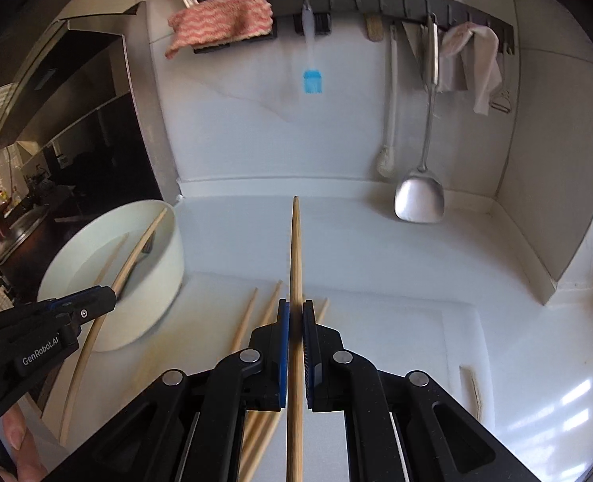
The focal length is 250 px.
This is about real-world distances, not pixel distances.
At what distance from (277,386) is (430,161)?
0.483 meters

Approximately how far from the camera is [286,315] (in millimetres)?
104

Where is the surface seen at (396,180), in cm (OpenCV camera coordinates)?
(19.8, -12.0, 44.4)

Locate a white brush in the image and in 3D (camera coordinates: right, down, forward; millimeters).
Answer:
[386, 161], at (167, -150, 417)

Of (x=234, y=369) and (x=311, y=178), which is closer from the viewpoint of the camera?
(x=234, y=369)

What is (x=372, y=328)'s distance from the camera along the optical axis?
245mm

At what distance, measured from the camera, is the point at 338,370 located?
7.1 cm

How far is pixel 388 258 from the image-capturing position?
1.110 feet

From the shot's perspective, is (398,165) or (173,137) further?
(173,137)

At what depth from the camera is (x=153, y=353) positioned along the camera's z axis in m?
0.228

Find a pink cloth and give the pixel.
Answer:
[221, 22]

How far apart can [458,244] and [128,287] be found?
0.530 m

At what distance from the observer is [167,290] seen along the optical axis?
278 millimetres

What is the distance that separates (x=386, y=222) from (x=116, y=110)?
583mm

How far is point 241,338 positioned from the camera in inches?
9.60

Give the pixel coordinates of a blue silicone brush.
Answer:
(313,81)

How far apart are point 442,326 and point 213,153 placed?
0.516m

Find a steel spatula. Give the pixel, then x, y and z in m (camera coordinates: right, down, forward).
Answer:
(420, 196), at (0.210, -0.077, 0.374)

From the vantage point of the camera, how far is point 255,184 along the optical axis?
50.5 cm

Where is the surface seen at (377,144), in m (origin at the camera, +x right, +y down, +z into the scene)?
(0.152, -0.184, 0.419)
